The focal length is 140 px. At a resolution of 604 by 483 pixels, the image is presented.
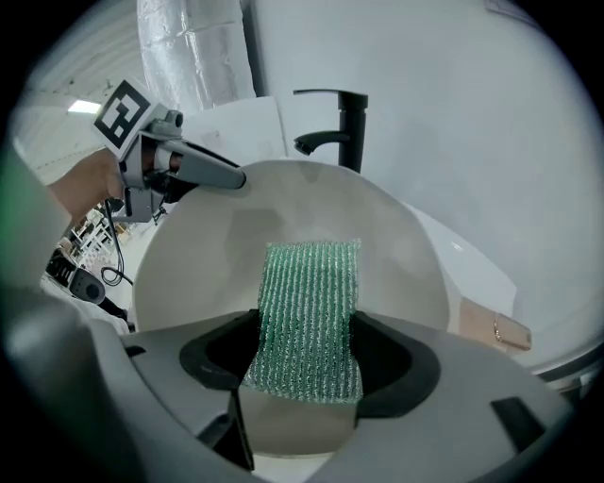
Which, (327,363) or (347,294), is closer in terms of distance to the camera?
(327,363)

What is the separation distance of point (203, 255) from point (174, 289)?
0.202 ft

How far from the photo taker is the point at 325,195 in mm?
215

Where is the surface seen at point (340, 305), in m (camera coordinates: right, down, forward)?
(0.024, 0.042, 0.087)

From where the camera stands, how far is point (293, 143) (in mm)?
463

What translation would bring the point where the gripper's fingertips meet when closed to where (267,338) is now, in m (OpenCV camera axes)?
(-0.017, 0.011, -0.025)

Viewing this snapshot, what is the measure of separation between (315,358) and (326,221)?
19.2cm

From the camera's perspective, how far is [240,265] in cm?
22.2

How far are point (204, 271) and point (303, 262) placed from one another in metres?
0.166

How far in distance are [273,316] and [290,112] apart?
562 millimetres

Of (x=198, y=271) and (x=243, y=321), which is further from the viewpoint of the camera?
(x=198, y=271)

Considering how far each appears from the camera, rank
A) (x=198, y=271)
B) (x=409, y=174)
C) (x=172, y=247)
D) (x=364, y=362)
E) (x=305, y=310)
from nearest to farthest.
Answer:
(x=364, y=362), (x=305, y=310), (x=172, y=247), (x=198, y=271), (x=409, y=174)

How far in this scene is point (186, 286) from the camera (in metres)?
0.158

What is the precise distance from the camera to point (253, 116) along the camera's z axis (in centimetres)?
38.2

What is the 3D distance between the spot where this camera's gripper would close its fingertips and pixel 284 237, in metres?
0.151

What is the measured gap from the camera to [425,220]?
241 millimetres

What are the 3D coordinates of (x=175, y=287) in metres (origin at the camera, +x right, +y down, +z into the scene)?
(-0.169, 0.060, 0.145)

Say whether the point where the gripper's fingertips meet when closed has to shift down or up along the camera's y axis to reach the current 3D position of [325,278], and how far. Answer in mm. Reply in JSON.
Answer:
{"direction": "up", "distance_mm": 27}

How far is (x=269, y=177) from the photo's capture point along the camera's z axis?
19.7cm

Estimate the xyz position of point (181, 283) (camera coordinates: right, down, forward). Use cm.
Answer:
(-16.4, 5.6, 15.3)

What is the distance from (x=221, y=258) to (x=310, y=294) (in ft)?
0.553

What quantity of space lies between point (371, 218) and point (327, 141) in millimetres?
123

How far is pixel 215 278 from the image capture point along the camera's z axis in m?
0.195

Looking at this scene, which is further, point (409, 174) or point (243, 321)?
point (409, 174)

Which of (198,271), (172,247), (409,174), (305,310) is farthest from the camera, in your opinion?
(409,174)

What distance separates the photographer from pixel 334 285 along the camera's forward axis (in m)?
0.095

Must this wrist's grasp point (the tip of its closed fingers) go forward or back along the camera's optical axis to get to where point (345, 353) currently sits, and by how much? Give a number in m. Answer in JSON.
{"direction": "back", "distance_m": 0.036}
